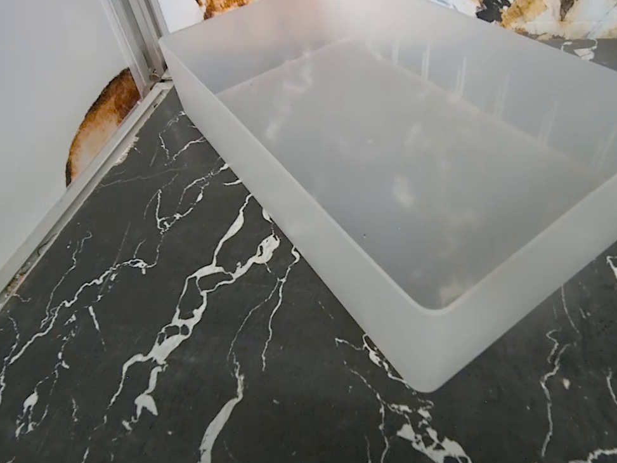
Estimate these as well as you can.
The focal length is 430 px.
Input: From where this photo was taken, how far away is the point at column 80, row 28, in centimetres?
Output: 38.4 centimeters
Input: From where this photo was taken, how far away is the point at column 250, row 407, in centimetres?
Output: 18.3 centimeters
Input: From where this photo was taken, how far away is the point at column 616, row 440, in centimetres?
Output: 15.3 centimeters
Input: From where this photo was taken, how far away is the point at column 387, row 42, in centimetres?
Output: 36.2 centimeters
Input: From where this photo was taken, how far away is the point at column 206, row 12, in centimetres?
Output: 44.0 centimeters
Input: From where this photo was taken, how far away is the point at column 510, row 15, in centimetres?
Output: 38.4 centimeters
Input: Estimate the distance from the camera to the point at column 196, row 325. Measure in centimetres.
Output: 21.5 centimeters
